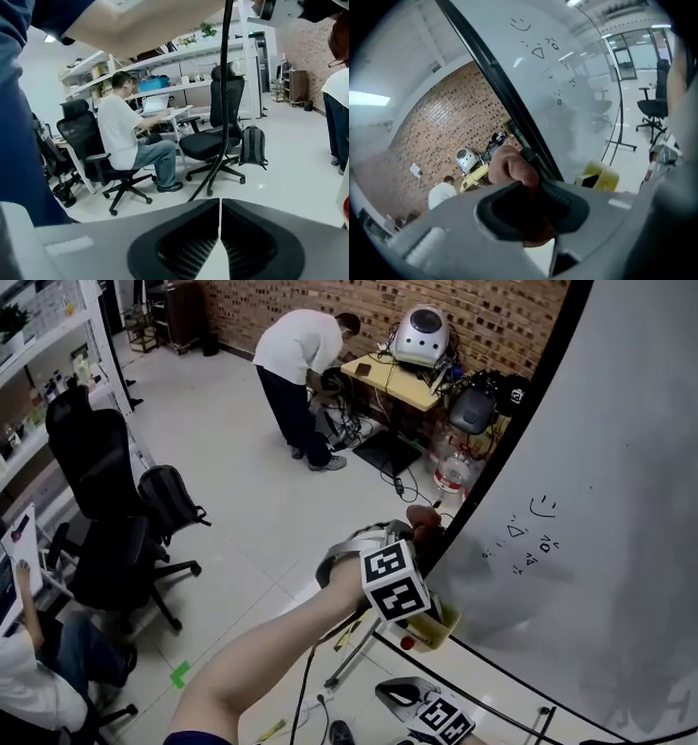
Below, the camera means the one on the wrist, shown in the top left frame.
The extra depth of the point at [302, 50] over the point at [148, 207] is 0.99 meters.
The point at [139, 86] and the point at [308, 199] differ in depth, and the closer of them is the point at [308, 199].
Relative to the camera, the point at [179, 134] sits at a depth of 1.65 meters.
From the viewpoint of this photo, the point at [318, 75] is 1.97 meters away.
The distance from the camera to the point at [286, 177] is 1.12 meters.
